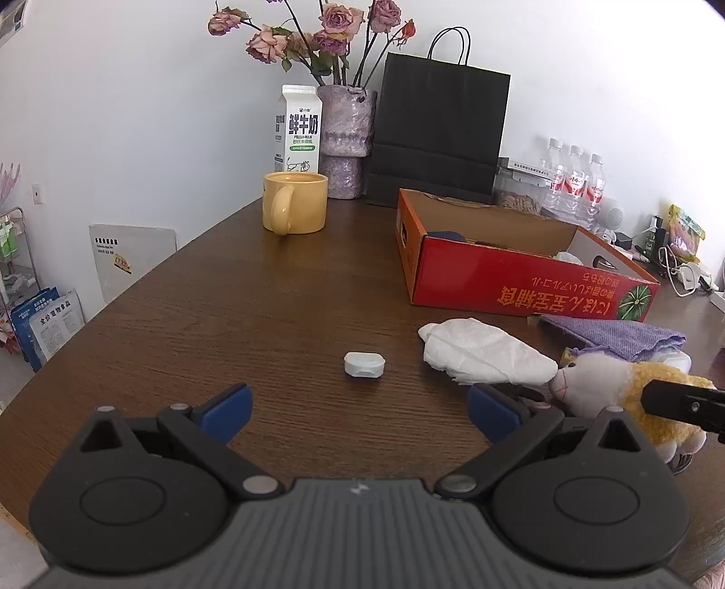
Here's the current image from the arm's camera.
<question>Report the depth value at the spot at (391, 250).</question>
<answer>Approx. 451 millimeters.</answer>
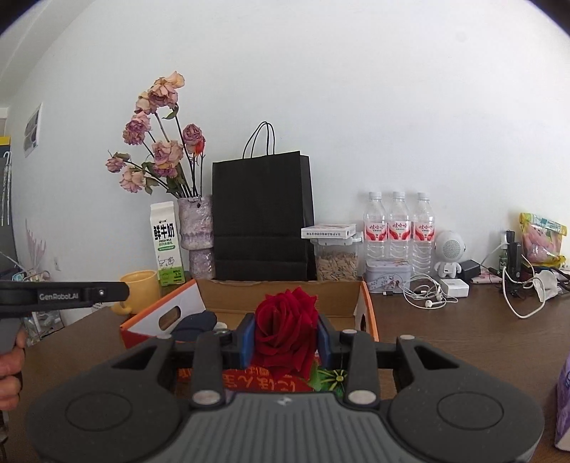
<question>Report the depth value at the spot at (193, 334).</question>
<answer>Approx. 359 millimeters.</answer>
